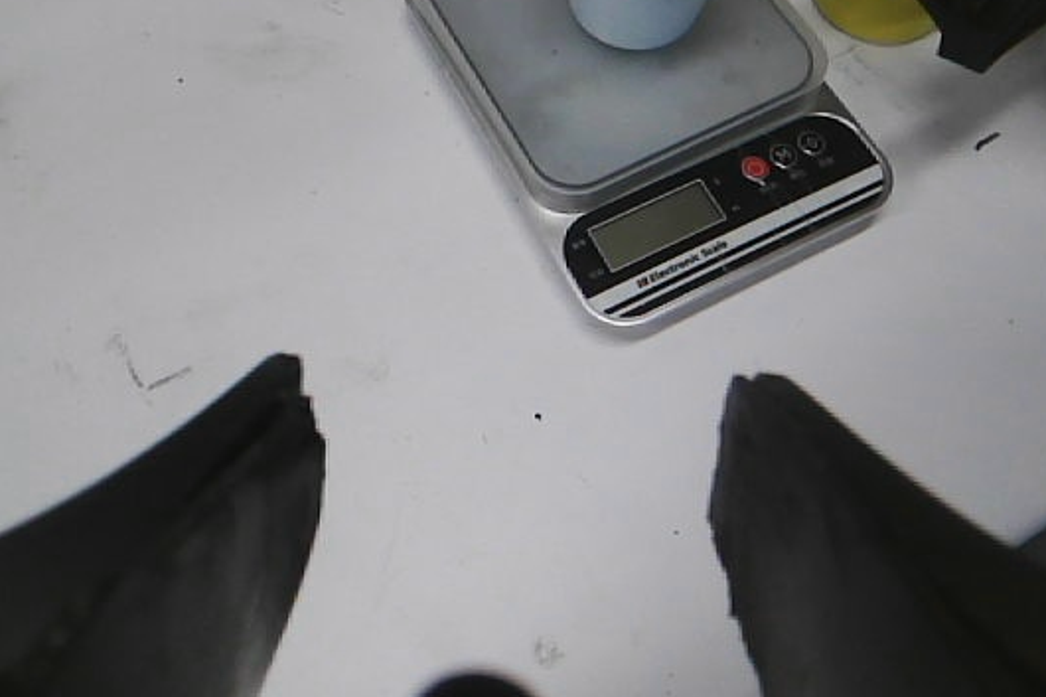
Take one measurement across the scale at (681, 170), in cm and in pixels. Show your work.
Physical size ≈ 14.6 cm
Edges: (505, 162), (789, 5)
Size in pixels = sqrt((789 - 505)^2 + (162 - 5)^2) = 325 px
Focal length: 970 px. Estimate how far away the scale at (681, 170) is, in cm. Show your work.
Distance from the camera = focal length * physical size / size in pixels = 970 * 14.6 / 325 = 43.6 cm
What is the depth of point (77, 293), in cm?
39.1
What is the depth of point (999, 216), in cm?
42.3
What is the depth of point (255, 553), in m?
0.10
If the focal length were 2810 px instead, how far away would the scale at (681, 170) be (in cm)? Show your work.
Distance from the camera = focal length * physical size / size in pixels = 2810 * 14.6 / 325 = 126.2 cm
